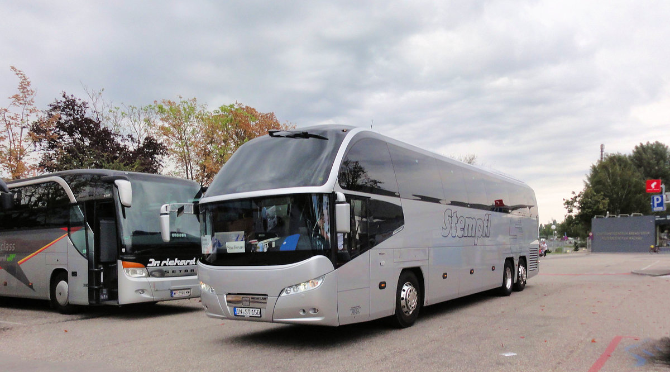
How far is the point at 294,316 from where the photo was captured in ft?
24.9

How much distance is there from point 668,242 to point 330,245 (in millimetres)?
67064

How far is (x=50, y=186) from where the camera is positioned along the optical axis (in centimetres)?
1315

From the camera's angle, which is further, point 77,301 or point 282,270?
point 77,301

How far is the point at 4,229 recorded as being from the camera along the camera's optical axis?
1468 cm

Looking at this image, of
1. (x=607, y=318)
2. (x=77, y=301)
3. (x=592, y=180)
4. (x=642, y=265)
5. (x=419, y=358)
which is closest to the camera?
(x=419, y=358)

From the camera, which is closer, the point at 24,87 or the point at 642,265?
the point at 24,87

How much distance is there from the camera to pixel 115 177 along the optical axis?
11.6 metres

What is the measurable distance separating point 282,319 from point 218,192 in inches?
87.0

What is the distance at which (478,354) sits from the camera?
23.7 ft

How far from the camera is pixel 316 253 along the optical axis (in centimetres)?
762

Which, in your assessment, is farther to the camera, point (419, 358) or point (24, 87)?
point (24, 87)

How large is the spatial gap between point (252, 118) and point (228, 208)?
2463cm

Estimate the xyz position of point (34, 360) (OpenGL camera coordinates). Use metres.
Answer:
(-4.05, -2.35, -7.49)

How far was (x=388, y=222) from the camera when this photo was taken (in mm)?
9141

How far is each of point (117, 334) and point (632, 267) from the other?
28.6m

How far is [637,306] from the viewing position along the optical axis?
12.2 metres

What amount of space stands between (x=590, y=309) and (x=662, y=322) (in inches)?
68.4

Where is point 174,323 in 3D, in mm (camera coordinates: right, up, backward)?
(-3156, -2706, -10922)

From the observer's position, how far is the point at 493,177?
15125mm

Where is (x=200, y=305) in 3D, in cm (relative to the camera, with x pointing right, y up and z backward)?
(-350, -310, -1447)

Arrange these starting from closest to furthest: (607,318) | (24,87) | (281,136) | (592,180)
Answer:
1. (281,136)
2. (607,318)
3. (24,87)
4. (592,180)

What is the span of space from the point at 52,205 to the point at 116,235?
2.56 metres
